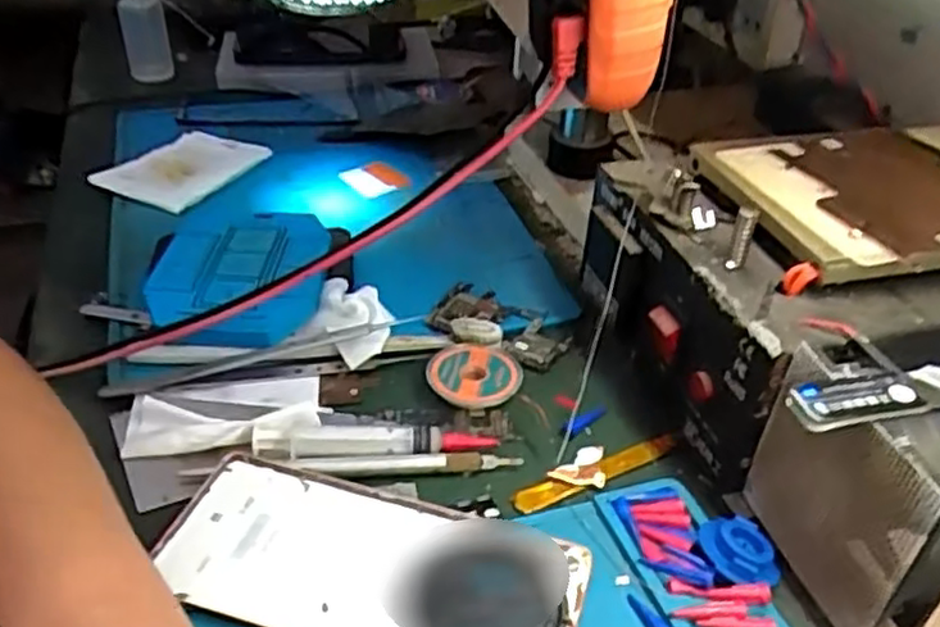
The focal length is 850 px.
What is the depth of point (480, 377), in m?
0.414
